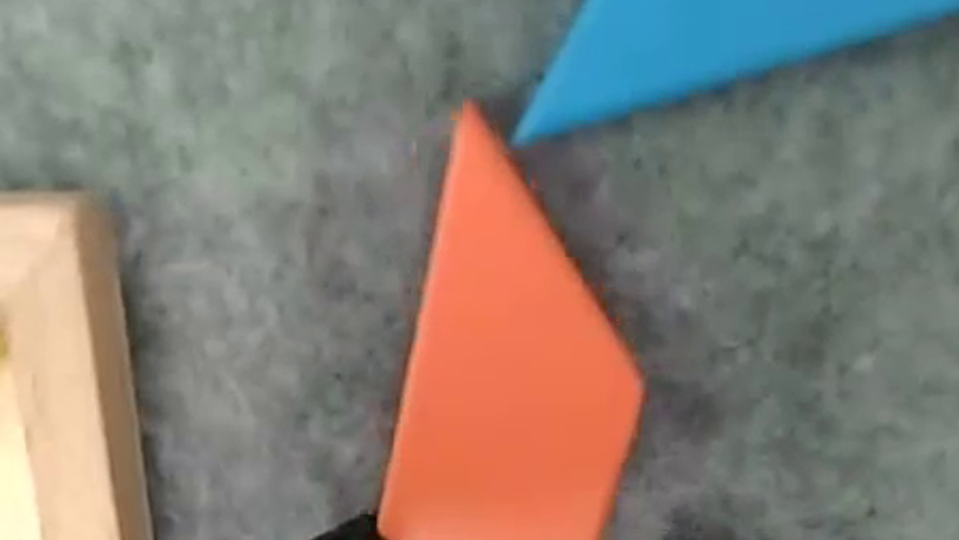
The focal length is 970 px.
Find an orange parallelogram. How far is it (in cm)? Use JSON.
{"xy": [510, 414], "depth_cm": 10.7}
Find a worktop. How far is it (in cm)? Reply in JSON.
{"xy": [859, 311], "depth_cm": 10.8}
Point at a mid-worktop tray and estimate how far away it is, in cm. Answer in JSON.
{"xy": [88, 414], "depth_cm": 10.8}
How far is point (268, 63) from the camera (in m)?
0.104
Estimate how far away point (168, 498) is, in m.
0.122
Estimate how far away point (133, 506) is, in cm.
11.6
